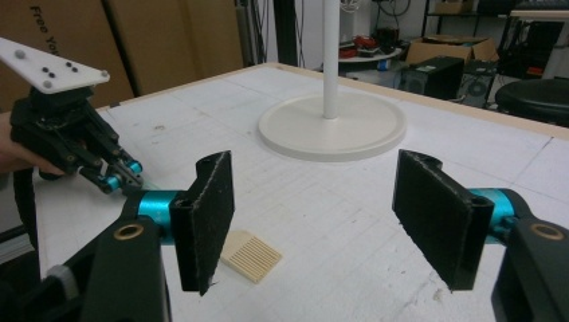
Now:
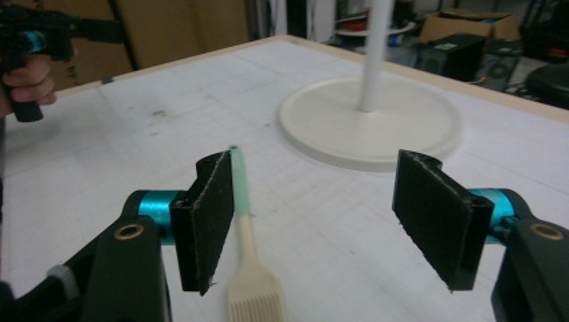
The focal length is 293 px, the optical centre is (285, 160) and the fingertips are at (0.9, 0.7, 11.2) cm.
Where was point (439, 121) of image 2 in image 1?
[386, 123]
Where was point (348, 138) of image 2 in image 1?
[312, 138]
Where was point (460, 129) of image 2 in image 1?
[403, 128]
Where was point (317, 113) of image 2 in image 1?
[289, 121]
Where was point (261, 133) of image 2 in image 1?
[243, 138]
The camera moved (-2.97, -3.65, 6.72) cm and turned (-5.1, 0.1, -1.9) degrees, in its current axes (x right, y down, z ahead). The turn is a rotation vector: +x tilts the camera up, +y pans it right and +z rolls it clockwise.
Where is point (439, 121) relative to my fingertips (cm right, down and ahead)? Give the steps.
In image 1: (386, 123)
Lens distortion: small
Corrected for the turn = (386, 123) rotated by (5.1, -0.1, 1.9) degrees = (389, 100)
Disparity in x = 389 - 439 = -50 px
Pixels from centre = 389 - 285 = 104 px
Depth = (focal length * move right - pixels from centre * move ahead) / disparity = (293 * (-2.97) - 104 * 6.72) / (-50) = (-870.21 - 698.88) / (-50) = -1569.09 / (-50) = 31.4 cm
Right of the camera: about 16.7 cm
Down from the camera: about -4.2 cm
From the fingertips = (right, down, depth) - fingertips = (16.7, -4.2, 31.4) - (0.9, 0.7, 11.2) = (15.8, -4.9, 20.2) cm
Between the fingers? no
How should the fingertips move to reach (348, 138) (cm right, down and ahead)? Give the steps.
In image 1: (312, 138)
Lens distortion: small
Corrected for the turn = (312, 138) rotated by (5.1, -0.1, 1.9) degrees = (313, 112)
Disparity in x = 313 - 348 = -35 px
Pixels from centre = 313 - 285 = 28 px
Depth = (focal length * move right - pixels from centre * move ahead) / disparity = (293 * (-2.97) - 28 * 6.72) / (-35) = (-870.21 - 188.16) / (-35) = -1058.37 / (-35) = 30.2 cm
Right of the camera = (x - centre x) * depth / focal length = (348 - 285) * 30.2 / 293 = 6.5 cm
Down from the camera = (y - centre y) * depth / focal length = (138 - 160) * 30.2 / 293 = -2.3 cm
From the fingertips = (right, down, depth) - fingertips = (6.5, -2.3, 30.2) - (0.9, 0.7, 11.2) = (5.6, -3.0, 19.0) cm
Between the fingers? no
